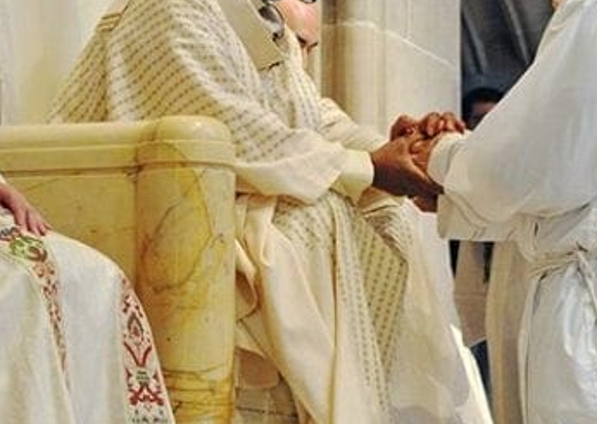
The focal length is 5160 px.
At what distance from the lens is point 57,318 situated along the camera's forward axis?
10157mm

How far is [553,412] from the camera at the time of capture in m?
11.8

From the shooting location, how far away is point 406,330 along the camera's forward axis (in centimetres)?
1300

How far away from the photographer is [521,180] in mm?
12089

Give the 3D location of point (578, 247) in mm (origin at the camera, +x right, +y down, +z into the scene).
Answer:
(654, 82, 12047)

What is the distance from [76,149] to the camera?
12.0 meters

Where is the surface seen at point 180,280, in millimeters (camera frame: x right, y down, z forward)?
(-265, 153, 11577)

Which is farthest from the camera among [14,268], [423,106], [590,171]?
[423,106]

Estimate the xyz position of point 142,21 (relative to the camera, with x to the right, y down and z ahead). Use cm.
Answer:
(-39, -48, 1286)

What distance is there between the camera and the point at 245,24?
13.1m

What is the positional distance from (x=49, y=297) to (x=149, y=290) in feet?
5.18

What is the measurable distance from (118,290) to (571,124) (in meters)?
1.73

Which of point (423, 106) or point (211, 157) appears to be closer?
point (211, 157)

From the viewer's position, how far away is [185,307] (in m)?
11.6

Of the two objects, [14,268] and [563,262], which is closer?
[14,268]

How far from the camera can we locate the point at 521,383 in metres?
12.1

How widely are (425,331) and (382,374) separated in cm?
33

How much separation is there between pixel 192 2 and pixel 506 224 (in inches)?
38.7

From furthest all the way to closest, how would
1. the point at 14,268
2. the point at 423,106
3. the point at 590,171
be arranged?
the point at 423,106 > the point at 590,171 > the point at 14,268

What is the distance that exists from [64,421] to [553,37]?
261 cm

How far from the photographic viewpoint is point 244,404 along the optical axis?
488 inches

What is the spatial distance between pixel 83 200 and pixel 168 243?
39cm

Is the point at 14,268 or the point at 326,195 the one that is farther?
the point at 326,195
